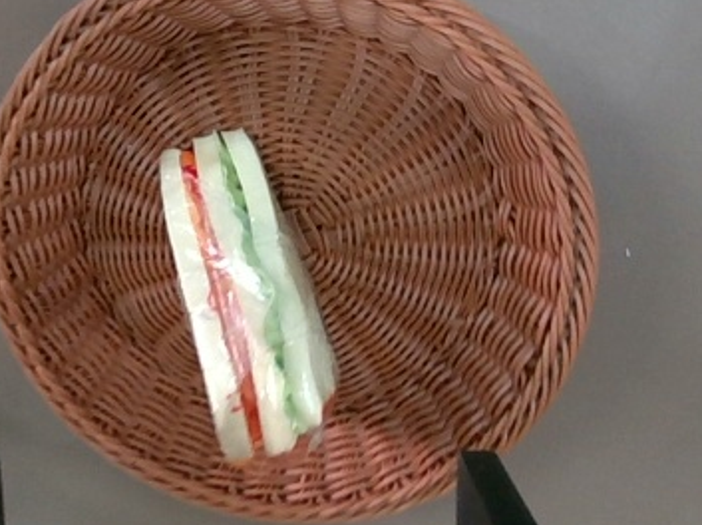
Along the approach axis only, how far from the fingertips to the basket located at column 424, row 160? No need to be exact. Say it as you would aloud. nine inches
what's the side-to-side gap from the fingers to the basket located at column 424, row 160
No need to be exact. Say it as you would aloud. right by three inches
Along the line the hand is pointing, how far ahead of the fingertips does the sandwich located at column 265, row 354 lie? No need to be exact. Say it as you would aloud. six inches
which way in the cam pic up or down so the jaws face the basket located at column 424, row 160 up
